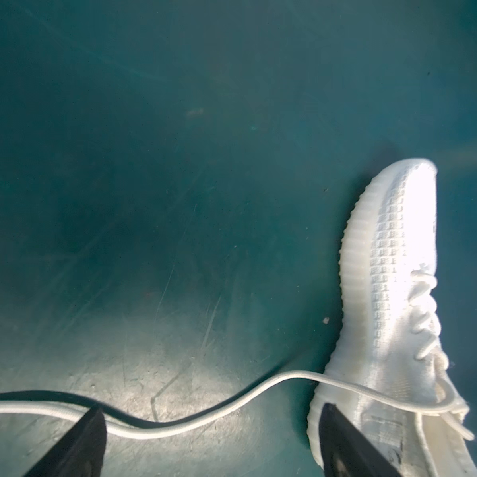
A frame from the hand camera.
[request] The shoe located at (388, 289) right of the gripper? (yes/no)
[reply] Yes
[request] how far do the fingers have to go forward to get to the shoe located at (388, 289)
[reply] Around 0.093 meters to go.
